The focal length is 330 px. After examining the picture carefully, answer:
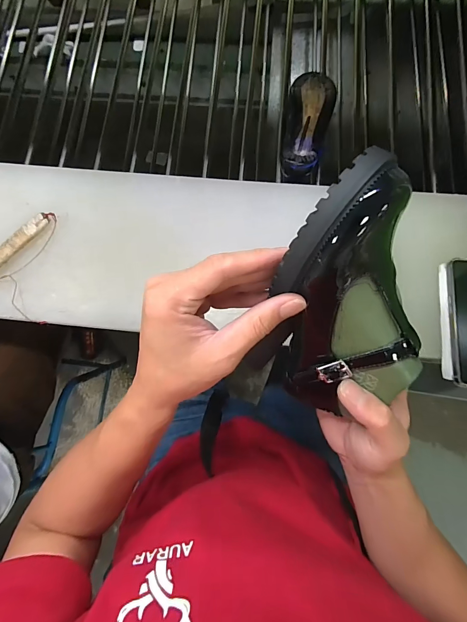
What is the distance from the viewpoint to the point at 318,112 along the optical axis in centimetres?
51.9

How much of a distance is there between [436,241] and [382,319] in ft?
0.964

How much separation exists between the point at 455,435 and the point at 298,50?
1.300 m

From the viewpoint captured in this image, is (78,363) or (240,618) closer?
(240,618)

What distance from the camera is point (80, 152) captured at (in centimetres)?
77.9

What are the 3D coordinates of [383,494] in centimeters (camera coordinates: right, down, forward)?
(13.8, 16.8, 34.5)

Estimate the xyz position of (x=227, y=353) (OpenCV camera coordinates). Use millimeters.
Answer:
(-6, 27, 235)

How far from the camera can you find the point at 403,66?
0.818 metres

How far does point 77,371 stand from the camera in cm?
117.0

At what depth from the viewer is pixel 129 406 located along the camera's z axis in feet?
0.904

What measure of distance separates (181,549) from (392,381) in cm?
21.2

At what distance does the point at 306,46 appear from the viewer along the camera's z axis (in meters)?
0.854

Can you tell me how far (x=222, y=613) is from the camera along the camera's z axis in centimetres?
23.7

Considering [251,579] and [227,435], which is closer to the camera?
[251,579]

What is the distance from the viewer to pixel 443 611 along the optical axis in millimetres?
366

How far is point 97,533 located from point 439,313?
1.583 feet

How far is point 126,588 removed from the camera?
0.829 ft

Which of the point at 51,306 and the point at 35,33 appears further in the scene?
the point at 35,33

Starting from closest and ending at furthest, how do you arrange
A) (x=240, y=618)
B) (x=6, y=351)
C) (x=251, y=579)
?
(x=240, y=618) < (x=251, y=579) < (x=6, y=351)

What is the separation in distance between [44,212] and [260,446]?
18.27 inches

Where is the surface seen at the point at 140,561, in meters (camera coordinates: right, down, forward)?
(-0.075, 0.192, 0.275)

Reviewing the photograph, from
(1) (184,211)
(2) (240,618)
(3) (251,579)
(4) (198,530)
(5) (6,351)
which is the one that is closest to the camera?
(2) (240,618)

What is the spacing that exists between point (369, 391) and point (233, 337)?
4.88 inches
